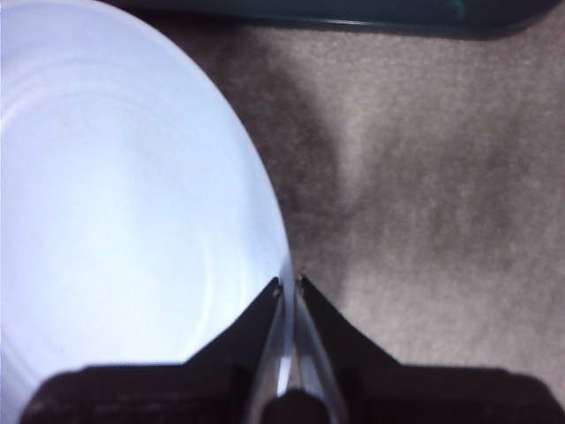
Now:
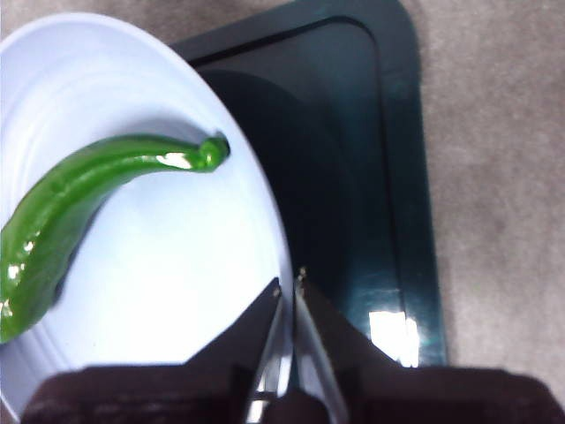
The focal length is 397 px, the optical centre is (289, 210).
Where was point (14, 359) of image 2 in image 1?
out of view
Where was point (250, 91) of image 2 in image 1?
out of view
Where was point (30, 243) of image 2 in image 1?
out of view
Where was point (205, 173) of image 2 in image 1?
out of view
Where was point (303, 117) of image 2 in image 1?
out of view
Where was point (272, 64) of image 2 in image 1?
out of view
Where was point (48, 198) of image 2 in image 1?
out of view
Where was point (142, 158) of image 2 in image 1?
out of view
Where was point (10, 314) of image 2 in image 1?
out of view
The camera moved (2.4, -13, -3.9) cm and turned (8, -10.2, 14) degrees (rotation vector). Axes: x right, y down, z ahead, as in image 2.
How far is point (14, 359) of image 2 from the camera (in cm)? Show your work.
Match in image 1: out of view, so can't triangulate
Depth by eye ≈ 19.6 cm
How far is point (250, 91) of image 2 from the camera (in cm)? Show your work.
Match in image 1: out of view, so can't triangulate
Depth by eye ≈ 16.8 cm
